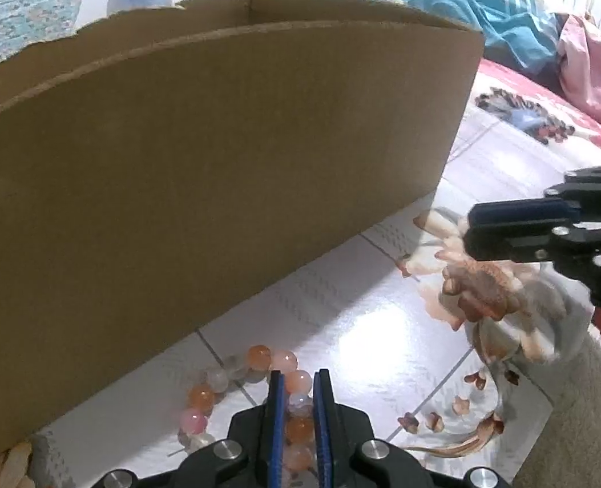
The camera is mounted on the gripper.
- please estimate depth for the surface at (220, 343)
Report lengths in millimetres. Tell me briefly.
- Depth: 136 mm.
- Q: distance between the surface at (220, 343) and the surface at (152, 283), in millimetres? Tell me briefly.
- About 45 mm apart.
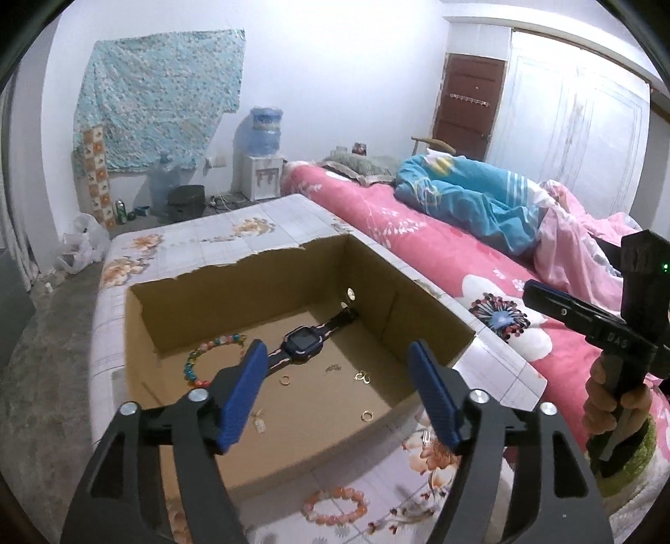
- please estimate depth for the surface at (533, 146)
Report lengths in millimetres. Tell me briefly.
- Depth: 1674 mm.
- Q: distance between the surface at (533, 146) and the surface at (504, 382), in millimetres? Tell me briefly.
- About 2613 mm apart.
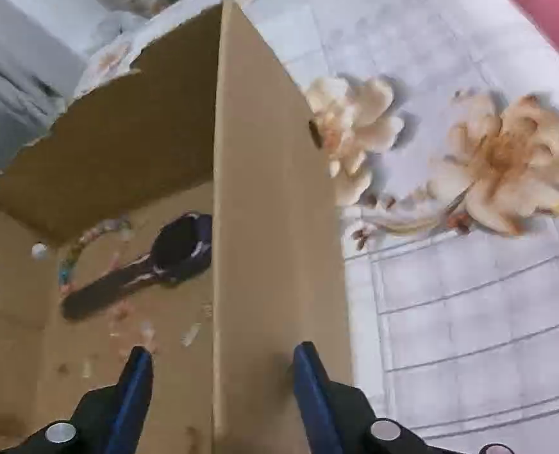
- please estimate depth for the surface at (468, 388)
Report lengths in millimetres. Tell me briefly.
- Depth: 132 mm.
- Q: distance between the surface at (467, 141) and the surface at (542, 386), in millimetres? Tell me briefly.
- About 120 mm apart.
